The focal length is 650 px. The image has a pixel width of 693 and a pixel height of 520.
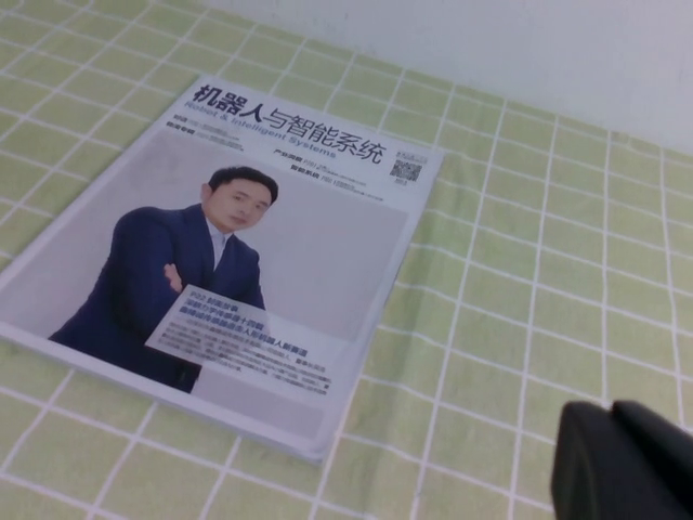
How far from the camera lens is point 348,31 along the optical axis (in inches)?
23.61

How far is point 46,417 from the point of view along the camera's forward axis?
32.8cm

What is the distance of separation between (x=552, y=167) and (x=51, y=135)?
384 millimetres

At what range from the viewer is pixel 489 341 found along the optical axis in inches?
16.05

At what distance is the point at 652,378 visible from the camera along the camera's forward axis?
1.342 ft

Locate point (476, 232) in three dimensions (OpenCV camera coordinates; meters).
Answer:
(0.095, -0.030, 0.473)

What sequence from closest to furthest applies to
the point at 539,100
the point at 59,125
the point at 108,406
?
1. the point at 108,406
2. the point at 59,125
3. the point at 539,100

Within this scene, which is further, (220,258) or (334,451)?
(220,258)

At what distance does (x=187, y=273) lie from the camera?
1.315 feet

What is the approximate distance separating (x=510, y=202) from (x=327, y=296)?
181mm

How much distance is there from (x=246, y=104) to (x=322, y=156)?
0.081 metres

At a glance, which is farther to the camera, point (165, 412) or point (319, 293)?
point (319, 293)

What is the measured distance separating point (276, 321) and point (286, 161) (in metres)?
0.149

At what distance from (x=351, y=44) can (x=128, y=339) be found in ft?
1.210

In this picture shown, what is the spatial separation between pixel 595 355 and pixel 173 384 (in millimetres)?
256

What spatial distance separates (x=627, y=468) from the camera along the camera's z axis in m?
0.091

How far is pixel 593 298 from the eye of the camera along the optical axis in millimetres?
448

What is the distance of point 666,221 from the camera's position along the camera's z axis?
518 mm

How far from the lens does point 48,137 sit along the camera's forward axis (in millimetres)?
460

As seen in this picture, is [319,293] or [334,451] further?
[319,293]

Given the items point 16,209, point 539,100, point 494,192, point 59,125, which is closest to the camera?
point 16,209

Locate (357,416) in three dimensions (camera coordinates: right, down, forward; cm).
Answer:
(0.7, 7.7, 35.7)

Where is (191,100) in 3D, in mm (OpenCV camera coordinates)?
(-120, -136, 516)
